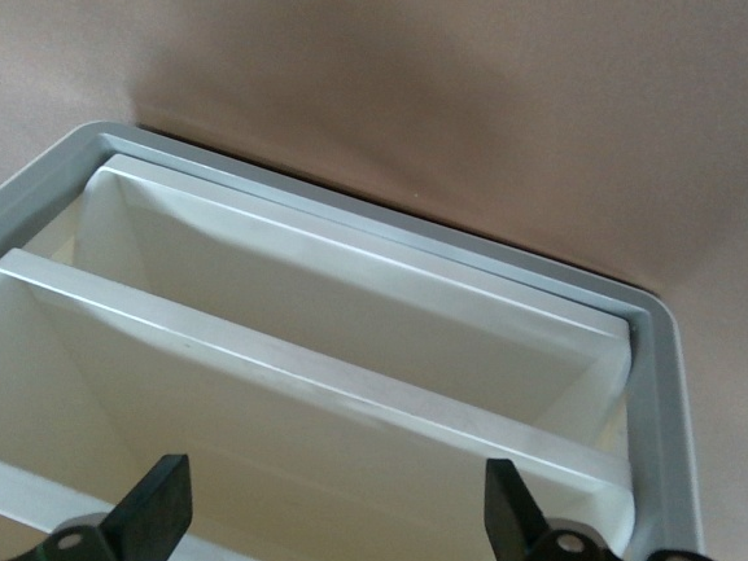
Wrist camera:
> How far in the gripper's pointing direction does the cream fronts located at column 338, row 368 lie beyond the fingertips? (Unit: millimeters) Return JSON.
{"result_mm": 27}
